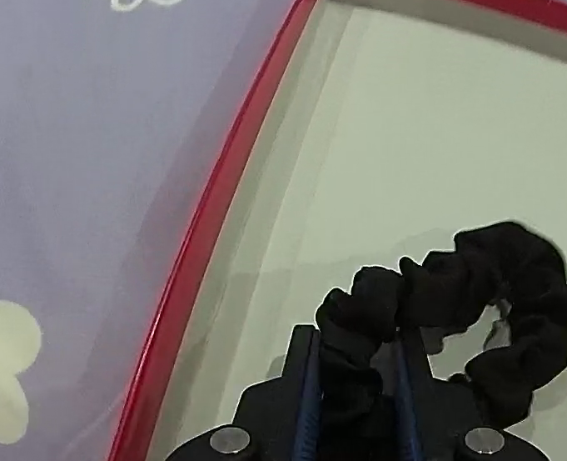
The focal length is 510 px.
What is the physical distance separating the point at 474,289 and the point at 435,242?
28 mm

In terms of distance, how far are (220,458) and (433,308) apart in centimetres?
7.0

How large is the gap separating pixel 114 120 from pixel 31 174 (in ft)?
0.10

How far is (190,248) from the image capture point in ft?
0.41

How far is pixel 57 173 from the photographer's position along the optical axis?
147 mm

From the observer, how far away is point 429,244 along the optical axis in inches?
6.04

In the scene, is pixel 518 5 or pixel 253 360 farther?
pixel 518 5

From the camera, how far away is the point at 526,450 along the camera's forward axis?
0.07 metres

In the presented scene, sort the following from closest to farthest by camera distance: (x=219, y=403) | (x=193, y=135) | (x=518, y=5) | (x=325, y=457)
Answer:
(x=325, y=457) → (x=219, y=403) → (x=193, y=135) → (x=518, y=5)

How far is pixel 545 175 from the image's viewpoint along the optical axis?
0.17m

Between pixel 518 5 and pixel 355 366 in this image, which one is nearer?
pixel 355 366

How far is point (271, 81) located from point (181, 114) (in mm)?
31

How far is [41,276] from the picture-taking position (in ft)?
0.44

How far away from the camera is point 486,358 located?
11.8 centimetres

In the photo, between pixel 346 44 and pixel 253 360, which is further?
pixel 346 44

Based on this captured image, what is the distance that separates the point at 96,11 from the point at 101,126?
0.06m

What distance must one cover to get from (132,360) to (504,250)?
10.4 cm

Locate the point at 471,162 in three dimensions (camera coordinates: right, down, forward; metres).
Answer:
(0.065, -0.024, 0.169)

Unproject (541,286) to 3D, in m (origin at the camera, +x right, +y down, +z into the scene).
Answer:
(0.069, 0.016, 0.125)

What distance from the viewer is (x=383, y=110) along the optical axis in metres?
0.18

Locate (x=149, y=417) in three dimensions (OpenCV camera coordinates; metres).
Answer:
(-0.032, 0.044, 0.113)

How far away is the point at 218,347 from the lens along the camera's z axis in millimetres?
136

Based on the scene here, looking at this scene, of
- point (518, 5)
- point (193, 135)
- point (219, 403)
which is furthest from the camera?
point (518, 5)
